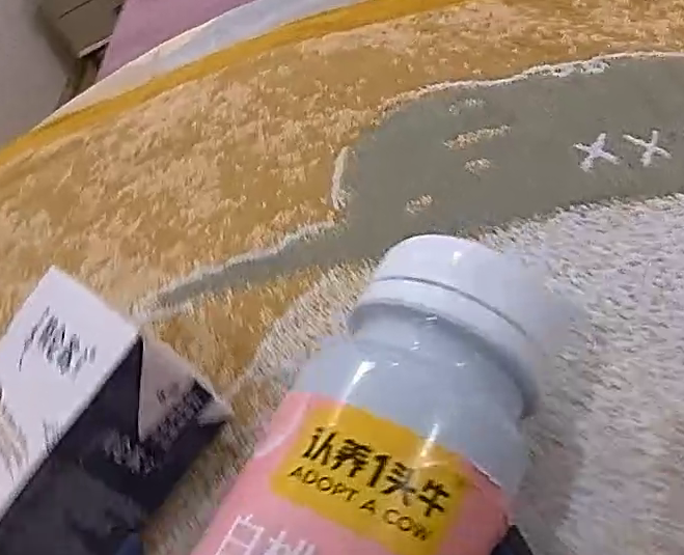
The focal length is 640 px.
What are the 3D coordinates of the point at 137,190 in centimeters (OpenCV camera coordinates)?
(-7.4, -3.3, 22.5)

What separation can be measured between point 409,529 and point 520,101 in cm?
14.1

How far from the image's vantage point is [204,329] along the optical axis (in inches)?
6.92

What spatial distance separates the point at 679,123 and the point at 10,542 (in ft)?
0.669

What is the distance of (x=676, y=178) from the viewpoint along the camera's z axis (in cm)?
15.6

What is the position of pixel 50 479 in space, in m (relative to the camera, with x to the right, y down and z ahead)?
(-0.062, 0.041, 0.121)

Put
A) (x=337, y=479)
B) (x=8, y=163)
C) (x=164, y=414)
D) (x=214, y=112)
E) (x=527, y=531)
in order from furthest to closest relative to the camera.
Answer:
(x=8, y=163), (x=214, y=112), (x=164, y=414), (x=527, y=531), (x=337, y=479)

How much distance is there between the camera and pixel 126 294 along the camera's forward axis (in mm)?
196

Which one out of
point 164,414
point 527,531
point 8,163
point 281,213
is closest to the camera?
point 527,531

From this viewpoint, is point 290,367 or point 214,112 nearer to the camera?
point 290,367

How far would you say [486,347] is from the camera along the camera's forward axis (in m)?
0.108

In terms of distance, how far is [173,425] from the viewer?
0.143 meters

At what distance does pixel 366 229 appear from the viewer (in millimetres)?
177

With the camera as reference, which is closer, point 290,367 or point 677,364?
point 677,364

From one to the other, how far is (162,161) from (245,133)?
0.109 feet

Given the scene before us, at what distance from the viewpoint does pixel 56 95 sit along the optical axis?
1.796m

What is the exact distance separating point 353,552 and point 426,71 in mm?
165

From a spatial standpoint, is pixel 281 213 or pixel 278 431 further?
pixel 281 213

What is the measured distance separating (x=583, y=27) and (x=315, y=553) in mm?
191

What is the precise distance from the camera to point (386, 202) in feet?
0.595

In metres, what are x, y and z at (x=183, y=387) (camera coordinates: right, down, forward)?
(-0.036, 0.025, 0.142)

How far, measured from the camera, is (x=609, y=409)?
0.418 feet

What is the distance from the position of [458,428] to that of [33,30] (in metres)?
2.075
